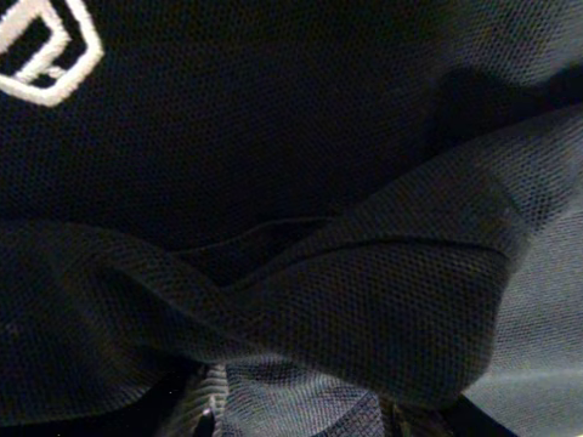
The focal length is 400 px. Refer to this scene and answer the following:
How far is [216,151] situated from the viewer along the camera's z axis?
7.7 cm

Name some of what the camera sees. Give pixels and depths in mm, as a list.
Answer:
- white logo [23, 43]: 62 mm

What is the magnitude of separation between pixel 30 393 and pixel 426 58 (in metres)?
0.104

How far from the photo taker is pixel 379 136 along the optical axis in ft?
0.279

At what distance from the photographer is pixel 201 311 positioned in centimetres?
7.4

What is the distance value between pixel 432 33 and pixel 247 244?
0.185 feet

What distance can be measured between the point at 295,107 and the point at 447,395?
0.058m

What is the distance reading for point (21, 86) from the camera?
0.212 ft

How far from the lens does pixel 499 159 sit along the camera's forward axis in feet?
0.260

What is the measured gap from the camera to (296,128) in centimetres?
8.0

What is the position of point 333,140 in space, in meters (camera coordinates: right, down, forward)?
(0.009, -0.016, 0.083)

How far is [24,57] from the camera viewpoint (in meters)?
0.063

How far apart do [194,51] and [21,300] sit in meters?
0.058

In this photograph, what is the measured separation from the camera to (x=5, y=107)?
0.217ft

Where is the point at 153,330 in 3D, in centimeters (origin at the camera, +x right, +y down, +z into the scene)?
(-2.7, 2.2, 7.9)
